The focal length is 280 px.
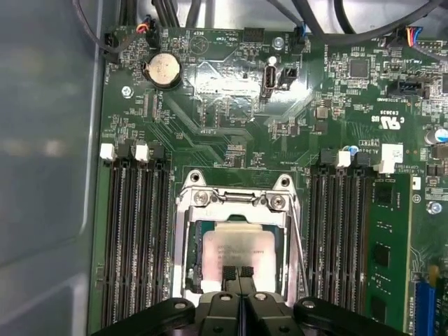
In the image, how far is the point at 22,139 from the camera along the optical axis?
11.5 centimetres

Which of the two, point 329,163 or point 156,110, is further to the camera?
point 156,110

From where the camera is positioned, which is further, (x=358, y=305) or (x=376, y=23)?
(x=376, y=23)

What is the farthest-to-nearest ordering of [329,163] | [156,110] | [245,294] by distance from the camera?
[156,110], [329,163], [245,294]

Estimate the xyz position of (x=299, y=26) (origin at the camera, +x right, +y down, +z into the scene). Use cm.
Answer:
(4.2, -7.9, 15.0)

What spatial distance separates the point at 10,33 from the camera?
0.10m

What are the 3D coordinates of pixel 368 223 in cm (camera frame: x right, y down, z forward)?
(8.6, 3.1, 16.3)

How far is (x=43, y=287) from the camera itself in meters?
0.13

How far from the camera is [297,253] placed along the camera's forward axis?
169 millimetres

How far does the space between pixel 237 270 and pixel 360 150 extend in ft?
0.35

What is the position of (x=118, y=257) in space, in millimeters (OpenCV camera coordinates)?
(-64, 53, 171)

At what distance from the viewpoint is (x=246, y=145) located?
0.17 m

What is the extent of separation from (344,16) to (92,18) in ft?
0.52

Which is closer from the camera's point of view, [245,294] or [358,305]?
[245,294]

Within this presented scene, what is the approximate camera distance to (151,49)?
177mm

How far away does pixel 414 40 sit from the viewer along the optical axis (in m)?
0.16

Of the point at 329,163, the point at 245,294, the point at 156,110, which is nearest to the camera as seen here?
the point at 245,294

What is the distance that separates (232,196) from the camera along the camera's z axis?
167mm

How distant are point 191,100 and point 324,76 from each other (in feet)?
0.28

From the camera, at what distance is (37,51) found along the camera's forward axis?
11.9 centimetres

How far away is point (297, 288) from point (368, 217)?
0.196 ft

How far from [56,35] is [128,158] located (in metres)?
0.07

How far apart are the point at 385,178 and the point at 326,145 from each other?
0.126 ft
